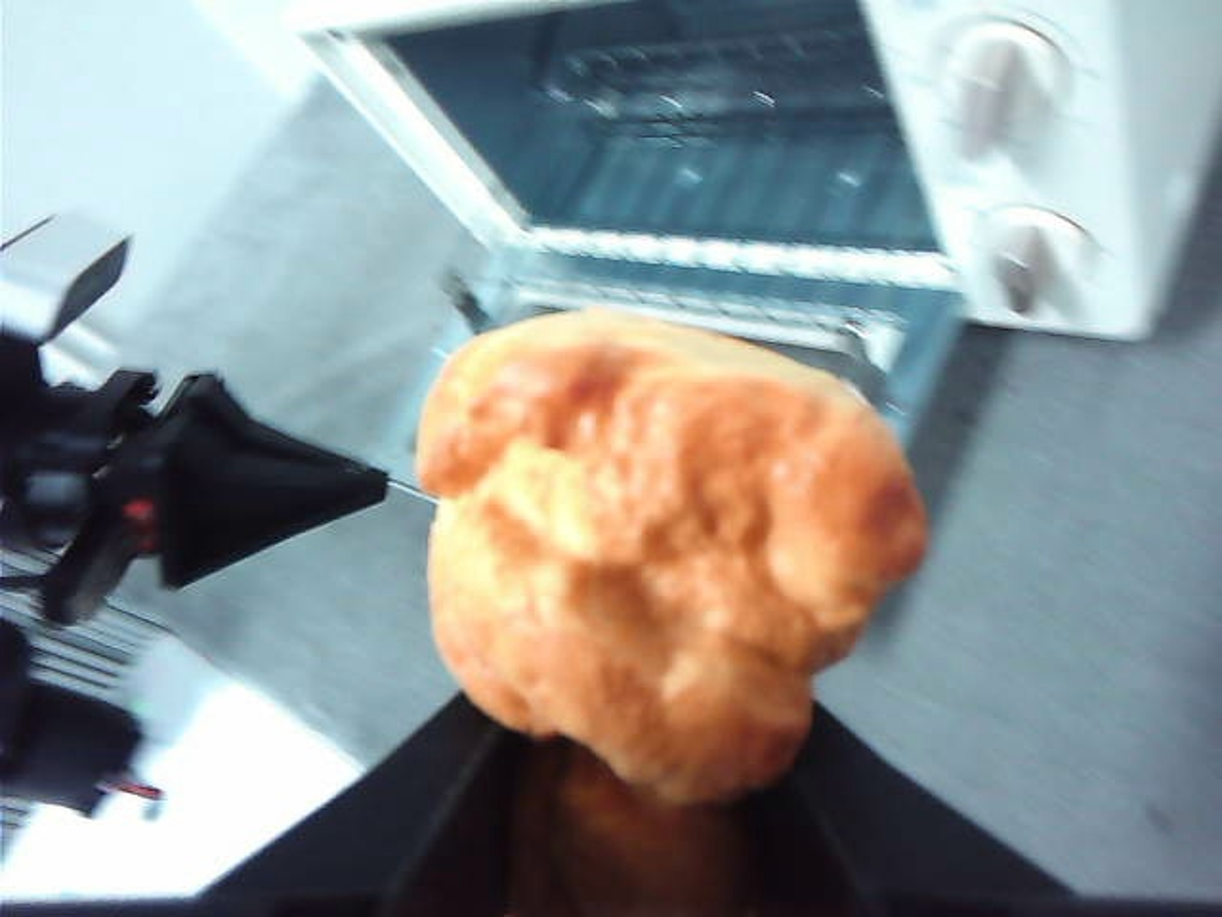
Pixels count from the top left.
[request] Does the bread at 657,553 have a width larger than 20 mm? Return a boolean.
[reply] True
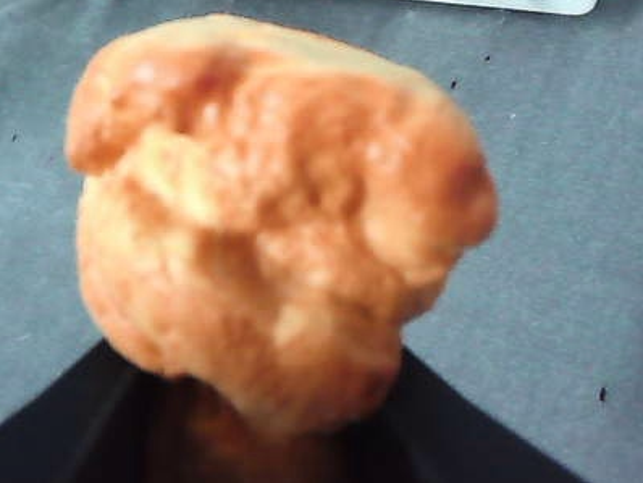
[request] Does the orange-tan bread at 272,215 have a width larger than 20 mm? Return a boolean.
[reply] True
